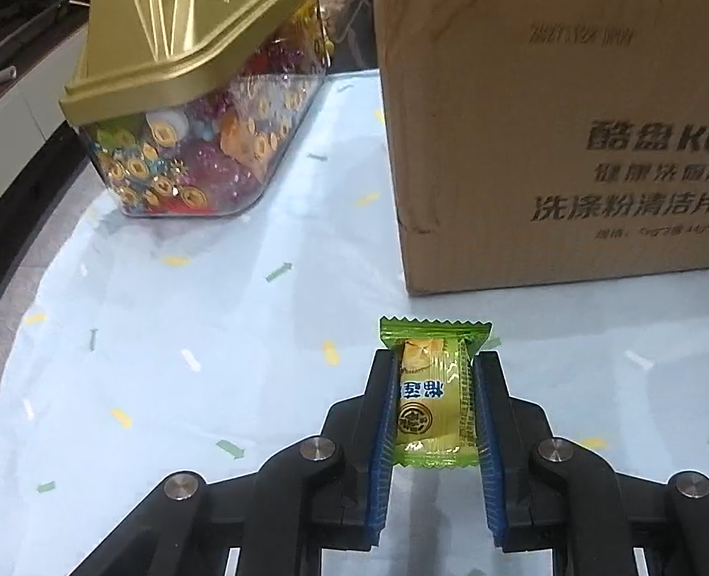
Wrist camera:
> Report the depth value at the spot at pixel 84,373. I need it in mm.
214 mm
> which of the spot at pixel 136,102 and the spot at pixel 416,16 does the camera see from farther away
the spot at pixel 136,102
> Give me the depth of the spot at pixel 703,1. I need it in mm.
83 mm
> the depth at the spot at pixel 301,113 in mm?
323 mm
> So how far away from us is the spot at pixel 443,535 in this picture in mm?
145 mm
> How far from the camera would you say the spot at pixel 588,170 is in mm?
143 mm
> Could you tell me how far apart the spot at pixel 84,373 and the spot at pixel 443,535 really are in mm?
195 mm
